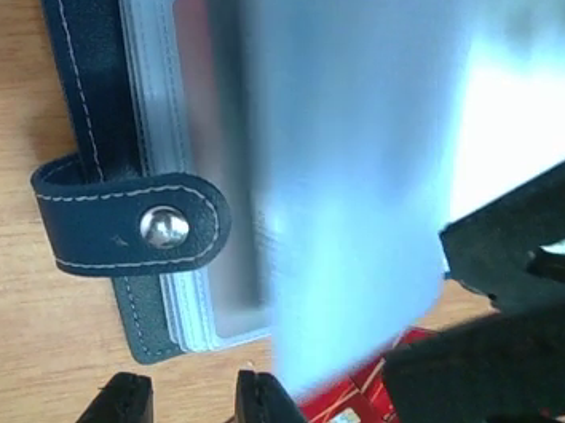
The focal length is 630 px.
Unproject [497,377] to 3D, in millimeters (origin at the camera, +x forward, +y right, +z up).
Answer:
(84, 27, -21)

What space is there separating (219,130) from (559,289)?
0.235 ft

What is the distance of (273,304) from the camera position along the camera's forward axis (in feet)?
0.52

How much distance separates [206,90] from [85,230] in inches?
1.51

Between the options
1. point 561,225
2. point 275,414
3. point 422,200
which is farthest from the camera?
point 422,200

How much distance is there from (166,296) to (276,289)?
0.090ft

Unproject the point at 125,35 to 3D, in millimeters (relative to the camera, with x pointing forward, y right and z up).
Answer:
(122, -32, 35)

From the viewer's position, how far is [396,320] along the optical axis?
0.544 ft

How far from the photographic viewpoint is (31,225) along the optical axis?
14.1cm

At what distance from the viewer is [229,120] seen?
0.13 m

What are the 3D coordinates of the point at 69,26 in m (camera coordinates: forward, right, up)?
(0.120, -0.043, 0.037)

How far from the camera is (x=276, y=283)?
0.16 m

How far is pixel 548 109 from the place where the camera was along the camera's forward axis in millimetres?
152

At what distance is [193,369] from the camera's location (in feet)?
0.58

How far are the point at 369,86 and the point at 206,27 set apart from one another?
3.5cm

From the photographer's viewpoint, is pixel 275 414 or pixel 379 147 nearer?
pixel 275 414

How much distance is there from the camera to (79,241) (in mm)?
125

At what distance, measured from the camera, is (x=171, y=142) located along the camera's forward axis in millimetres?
132

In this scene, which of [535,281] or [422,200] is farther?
[422,200]

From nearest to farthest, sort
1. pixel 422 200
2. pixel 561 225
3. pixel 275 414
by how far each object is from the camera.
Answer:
pixel 275 414
pixel 561 225
pixel 422 200

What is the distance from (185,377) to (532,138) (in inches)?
4.29

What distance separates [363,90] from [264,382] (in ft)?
0.21
